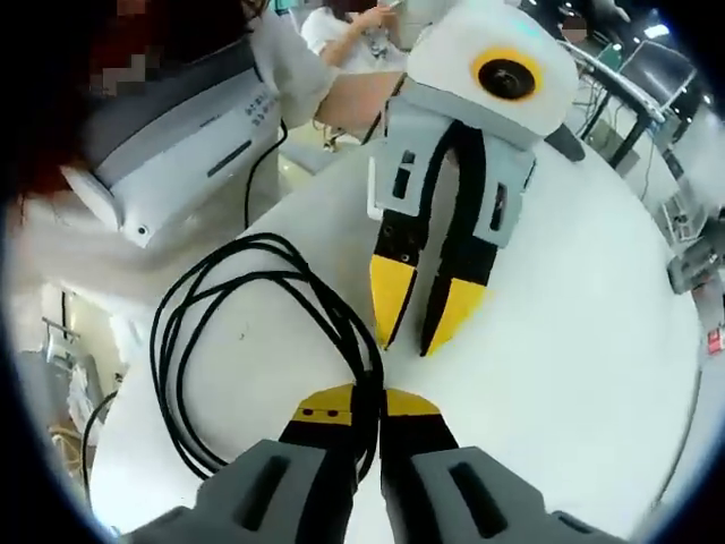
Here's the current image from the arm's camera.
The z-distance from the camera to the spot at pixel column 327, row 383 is 0.12m.
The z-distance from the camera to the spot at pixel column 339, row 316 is 0.14m.
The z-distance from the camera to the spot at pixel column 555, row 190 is 0.20m.
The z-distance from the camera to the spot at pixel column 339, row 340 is 0.13m.
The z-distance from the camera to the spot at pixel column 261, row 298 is 0.14m.
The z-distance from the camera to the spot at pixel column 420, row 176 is 0.11m.
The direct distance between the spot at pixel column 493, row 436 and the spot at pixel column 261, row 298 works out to 0.17m.
